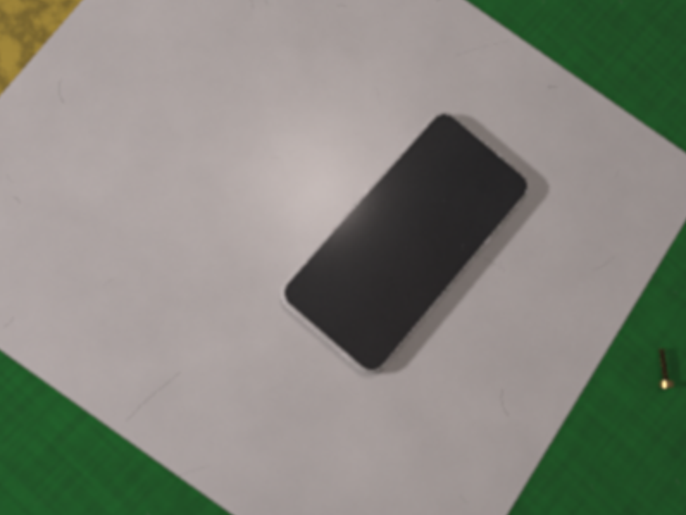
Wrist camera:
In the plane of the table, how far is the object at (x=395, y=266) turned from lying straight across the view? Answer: 50°
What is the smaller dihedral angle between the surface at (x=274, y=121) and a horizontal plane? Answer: 0°
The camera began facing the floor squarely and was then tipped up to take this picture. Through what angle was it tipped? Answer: 13°
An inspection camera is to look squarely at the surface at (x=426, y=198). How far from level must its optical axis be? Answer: 90°
